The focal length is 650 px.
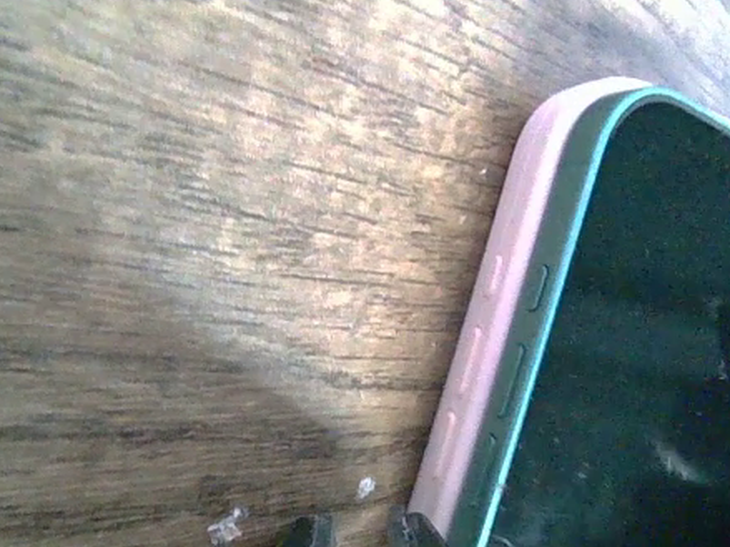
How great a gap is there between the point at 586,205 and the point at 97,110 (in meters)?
0.070

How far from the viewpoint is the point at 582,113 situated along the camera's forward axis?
102 mm

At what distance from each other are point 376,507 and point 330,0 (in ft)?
0.245

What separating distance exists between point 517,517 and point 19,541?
0.073m

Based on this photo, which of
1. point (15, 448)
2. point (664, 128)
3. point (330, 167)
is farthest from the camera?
point (664, 128)

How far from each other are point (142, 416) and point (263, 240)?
2.4cm

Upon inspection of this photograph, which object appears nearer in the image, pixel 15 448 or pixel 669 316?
pixel 15 448

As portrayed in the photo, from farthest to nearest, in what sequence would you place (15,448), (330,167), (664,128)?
(664,128), (330,167), (15,448)

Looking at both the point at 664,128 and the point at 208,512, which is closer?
the point at 208,512

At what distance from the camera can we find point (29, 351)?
0.198 feet

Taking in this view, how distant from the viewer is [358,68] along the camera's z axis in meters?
0.082

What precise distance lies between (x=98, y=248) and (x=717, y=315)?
4.48 inches

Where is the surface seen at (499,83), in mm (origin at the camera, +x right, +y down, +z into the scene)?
(21, -29, 103)

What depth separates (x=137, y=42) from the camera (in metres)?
0.062

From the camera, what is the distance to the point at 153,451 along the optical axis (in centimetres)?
7.2

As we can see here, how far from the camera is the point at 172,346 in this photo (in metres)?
0.071

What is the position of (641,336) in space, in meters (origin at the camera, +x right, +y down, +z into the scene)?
(0.048, 0.011, 0.113)

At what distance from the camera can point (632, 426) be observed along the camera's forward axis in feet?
0.382

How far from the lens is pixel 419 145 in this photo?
93mm

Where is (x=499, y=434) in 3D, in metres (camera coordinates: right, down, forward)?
(0.021, 0.025, 0.100)

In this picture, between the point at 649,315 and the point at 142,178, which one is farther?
the point at 649,315

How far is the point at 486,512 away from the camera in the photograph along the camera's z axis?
10.0 centimetres

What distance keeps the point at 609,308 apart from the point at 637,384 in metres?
0.019
